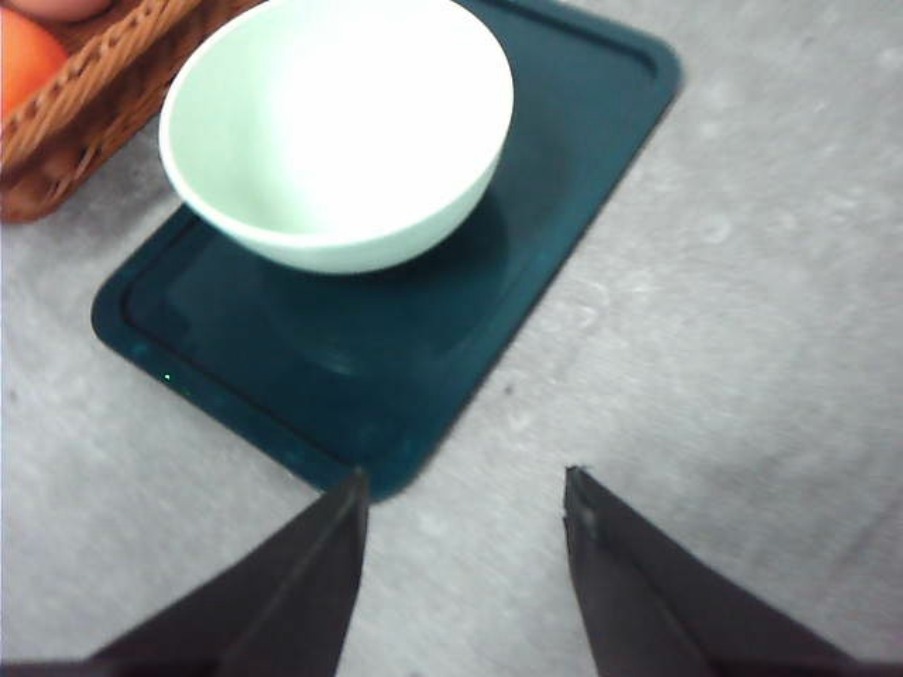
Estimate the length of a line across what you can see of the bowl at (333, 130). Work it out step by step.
True size ≈ 12.7 cm
Opposite edges: (160, 136), (505, 136)
Size in the image = 505 − 160 = 345 px
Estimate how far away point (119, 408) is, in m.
0.261
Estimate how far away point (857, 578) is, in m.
0.218
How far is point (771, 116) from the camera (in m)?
0.307
